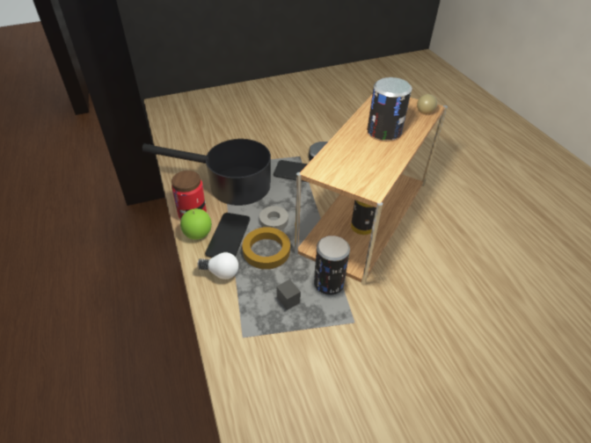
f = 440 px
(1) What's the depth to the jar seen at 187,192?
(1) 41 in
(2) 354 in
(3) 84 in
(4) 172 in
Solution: 1
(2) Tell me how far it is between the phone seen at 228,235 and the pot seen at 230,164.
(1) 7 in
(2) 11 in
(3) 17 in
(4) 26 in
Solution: 2
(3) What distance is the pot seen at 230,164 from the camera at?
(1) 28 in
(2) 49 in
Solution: 2
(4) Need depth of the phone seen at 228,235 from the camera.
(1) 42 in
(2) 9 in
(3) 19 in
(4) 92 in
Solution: 1
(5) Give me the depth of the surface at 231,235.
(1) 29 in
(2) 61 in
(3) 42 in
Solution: 3
